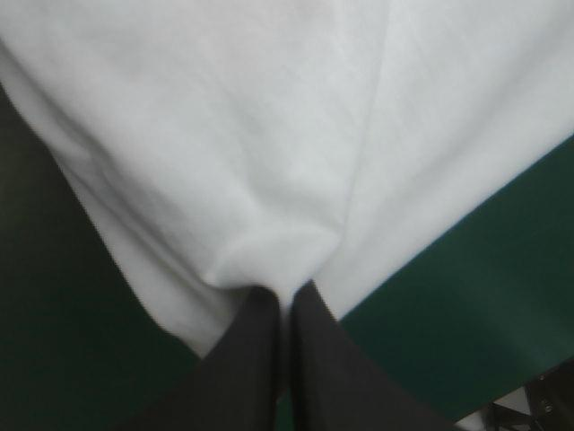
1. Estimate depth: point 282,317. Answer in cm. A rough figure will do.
11 cm.
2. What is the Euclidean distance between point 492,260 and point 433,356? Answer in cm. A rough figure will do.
5 cm.
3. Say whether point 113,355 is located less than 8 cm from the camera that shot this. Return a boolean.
False
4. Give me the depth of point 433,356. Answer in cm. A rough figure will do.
21 cm.
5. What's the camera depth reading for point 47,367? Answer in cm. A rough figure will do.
18 cm.
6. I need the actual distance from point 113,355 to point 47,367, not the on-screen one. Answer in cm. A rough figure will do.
3 cm.
